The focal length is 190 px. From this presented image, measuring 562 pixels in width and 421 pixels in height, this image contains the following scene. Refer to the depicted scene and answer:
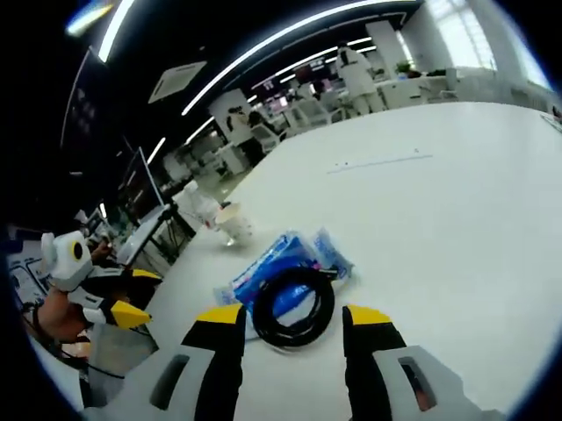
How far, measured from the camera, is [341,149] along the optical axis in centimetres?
58.2

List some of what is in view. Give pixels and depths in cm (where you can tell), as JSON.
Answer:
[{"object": "cup", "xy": [234, 223], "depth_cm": 35.9}, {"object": "cable", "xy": [294, 305]}, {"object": "packet", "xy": [263, 264]}]

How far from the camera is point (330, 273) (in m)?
0.220

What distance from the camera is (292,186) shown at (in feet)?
1.735

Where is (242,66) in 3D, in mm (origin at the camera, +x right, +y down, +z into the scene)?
(-1236, -4080, 3596)

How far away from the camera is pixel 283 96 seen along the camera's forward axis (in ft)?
9.545

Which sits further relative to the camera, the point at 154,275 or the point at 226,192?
the point at 226,192

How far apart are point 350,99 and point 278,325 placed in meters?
2.909

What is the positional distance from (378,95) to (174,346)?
10.692 ft

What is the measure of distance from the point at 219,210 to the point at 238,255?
0.113m

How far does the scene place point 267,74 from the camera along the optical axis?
384.2cm

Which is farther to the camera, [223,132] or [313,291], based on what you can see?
[223,132]

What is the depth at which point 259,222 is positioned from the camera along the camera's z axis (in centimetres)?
45.9

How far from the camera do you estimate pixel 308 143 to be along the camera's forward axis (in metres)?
0.823

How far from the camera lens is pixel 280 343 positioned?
182 millimetres

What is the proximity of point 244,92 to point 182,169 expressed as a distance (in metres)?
2.784

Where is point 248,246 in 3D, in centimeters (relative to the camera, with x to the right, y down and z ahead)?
(-9.1, 6.0, 40.2)

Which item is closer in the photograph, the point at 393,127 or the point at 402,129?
the point at 402,129
